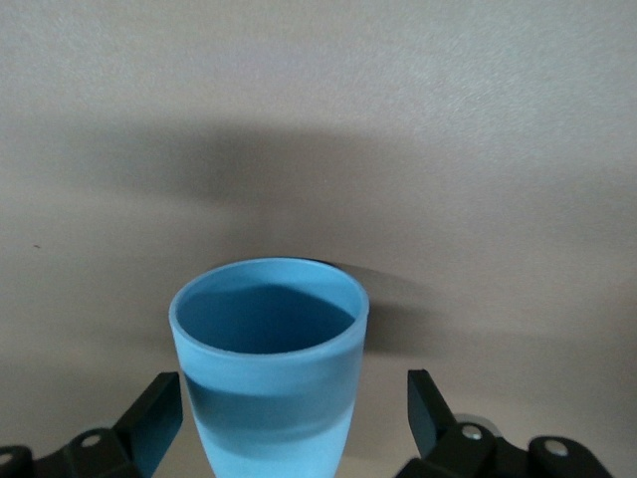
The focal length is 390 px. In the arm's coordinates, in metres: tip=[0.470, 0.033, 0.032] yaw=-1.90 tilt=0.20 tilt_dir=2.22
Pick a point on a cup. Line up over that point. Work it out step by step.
Cup: at (269, 369)
Spot straight below the gripper: (295, 380)
Gap right in the image ≈ -0.003 m
Gap up in the image ≈ 0.025 m
Image right, in the arm's axes = (cos(yaw), sin(yaw)) = (cos(-1.90), sin(-1.90)) = (-0.323, -0.946)
Image up, in the arm's axes = (-sin(yaw), cos(yaw)) = (0.946, -0.323)
Move = gap right × image right + gap up × image up = -0.003 × (-0.323, -0.946) + 0.025 × (0.946, -0.323) = (0.025, -0.005) m
New position = tip + move = (0.470, 0.033) + (0.025, -0.005) = (0.495, 0.028) m
Distance to move = √(0.025² + (-0.005)²) = 0.025 m
Already lined up (within 0.02 m)? 0.025 ≥ 0.02, so no
